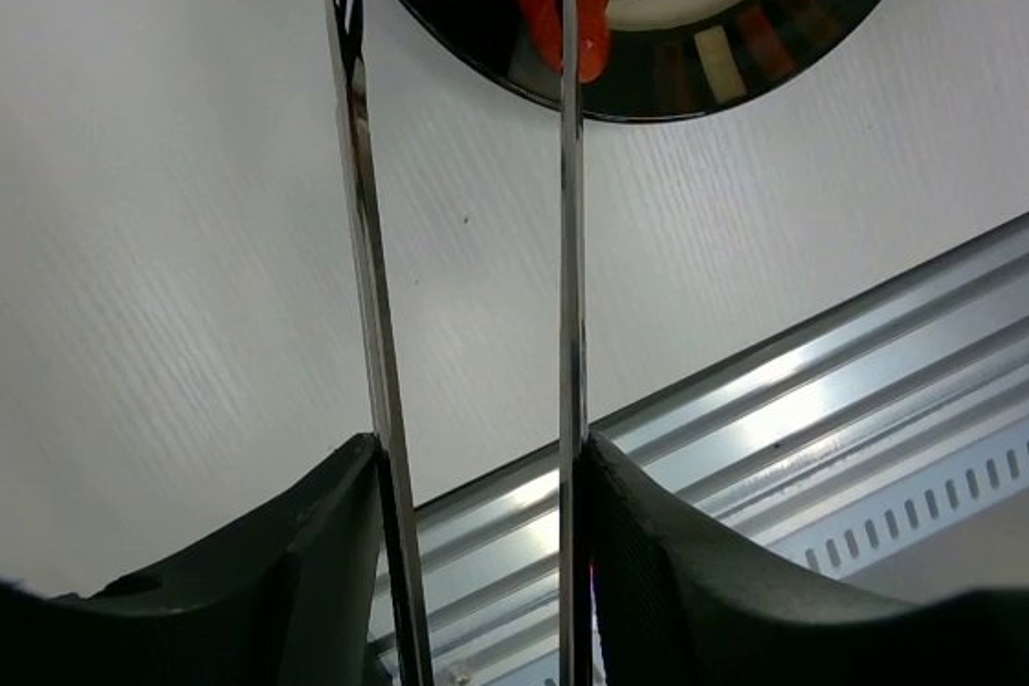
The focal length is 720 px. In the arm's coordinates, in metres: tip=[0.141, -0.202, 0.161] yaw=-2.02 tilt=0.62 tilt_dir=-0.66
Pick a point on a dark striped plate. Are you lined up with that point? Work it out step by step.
Dark striped plate: pixel (694, 70)
Going straight down, the gripper lands at: (429, 308)
Gap right in the picture: about 0.098 m
Gap up in the picture: about 0.089 m
Picture right, in the arm's axes = (cos(yaw), sin(yaw)) = (cos(-2.02), sin(-2.02)) = (-0.434, -0.901)
Picture up, in the arm's axes = (-sin(yaw), cos(yaw)) = (0.901, -0.434)
Move = gap right * picture right + gap up * picture up = 0.098 * (-0.434, -0.901) + 0.089 * (0.901, -0.434) = (0.038, -0.127) m
Target = tip + move = (0.141, -0.202) + (0.038, -0.127) = (0.179, -0.329) m
Length of the move = sqrt(0.038^2 + (-0.127)^2) = 0.133 m
Lined up (within 0.02 m)? 0.133 >= 0.02, so no
